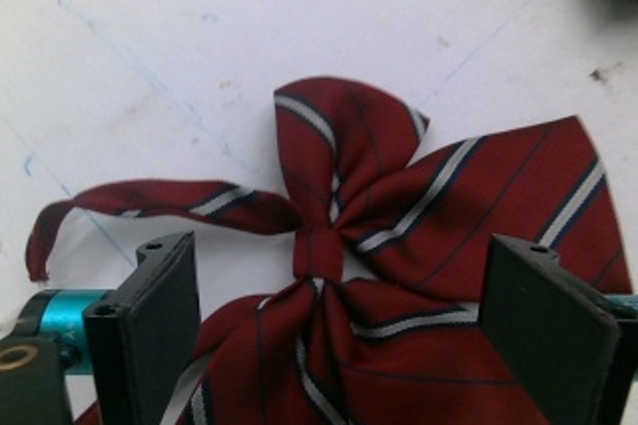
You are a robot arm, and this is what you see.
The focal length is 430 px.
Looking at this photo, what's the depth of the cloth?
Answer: About 5 in
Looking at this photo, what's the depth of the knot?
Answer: About 5 in
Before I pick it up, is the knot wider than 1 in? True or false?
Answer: False
